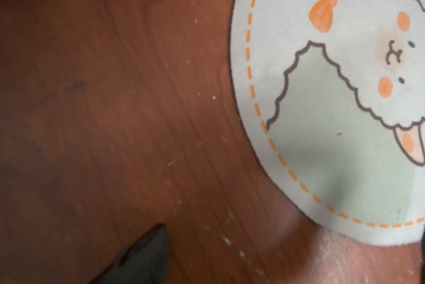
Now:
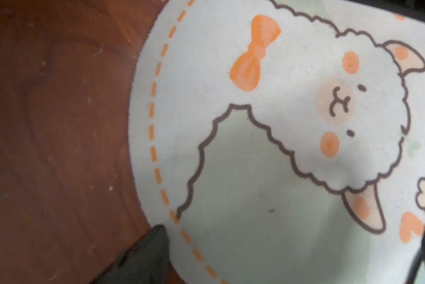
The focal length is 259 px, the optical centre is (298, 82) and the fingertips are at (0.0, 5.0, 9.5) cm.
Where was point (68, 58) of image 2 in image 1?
out of view
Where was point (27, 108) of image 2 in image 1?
[147, 20]
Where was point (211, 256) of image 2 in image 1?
[292, 163]
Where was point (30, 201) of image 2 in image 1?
[152, 99]
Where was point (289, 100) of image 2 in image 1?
[354, 45]
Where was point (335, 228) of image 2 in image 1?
[387, 156]
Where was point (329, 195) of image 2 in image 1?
[383, 129]
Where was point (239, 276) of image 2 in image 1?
[313, 182]
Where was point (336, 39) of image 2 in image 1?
[393, 0]
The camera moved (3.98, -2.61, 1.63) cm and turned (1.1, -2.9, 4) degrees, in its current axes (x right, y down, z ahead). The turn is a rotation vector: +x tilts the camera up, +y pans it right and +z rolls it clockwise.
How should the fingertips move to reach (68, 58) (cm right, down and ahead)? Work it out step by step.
Same point in image 1: out of view, so can't triangulate
Estimated depth ≈ 9.9 cm
Right of the camera = (x − centre x) × depth ÷ focal length = (68 − 298) × 9.9 ÷ 259 = -8.8 cm
Down from the camera = (y − centre y) × depth ÷ focal length = (58 − 82) × 9.9 ÷ 259 = -0.9 cm
From the fingertips = (right, down, depth) − fingertips = (-8.8, -0.9, 9.9) − (0.0, 5.0, 9.5) = (-8.8, -5.9, 0.4) cm
Between the fingers? no
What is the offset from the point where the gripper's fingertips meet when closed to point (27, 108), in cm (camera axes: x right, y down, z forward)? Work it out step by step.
Same point in image 1: (147, 20)
Lens distortion: small
With the camera's turn undone = (147, 20) rotated by (-1.1, 2.9, -4) degrees = (161, 37)
Disparity in x = 161 − 27 = 134 px
Pixels from centre = 161 − 298 = -137 px
Depth = (focal length × move right − pixels from centre × move ahead) ÷ disparity = (259 × 3.98 − (-137) × 1.63) ÷ 134 = (1030.82 − (-223.31)) ÷ 134 = 1254.13 ÷ 134 = 9.4 cm
Right of the camera = (x − centre x) × depth ÷ focal length = (27 − 298) × 9.4 ÷ 259 = -9.8 cm
Down from the camera = (y − centre y) × depth ÷ focal length = (108 − 82) × 9.4 ÷ 259 = 0.9 cm
From the fingertips = (right, down, depth) − fingertips = (-9.8, 0.9, 9.4) − (0.0, 5.0, 9.5) = (-9.8, -4.1, -0.1) cm
Between the fingers? no
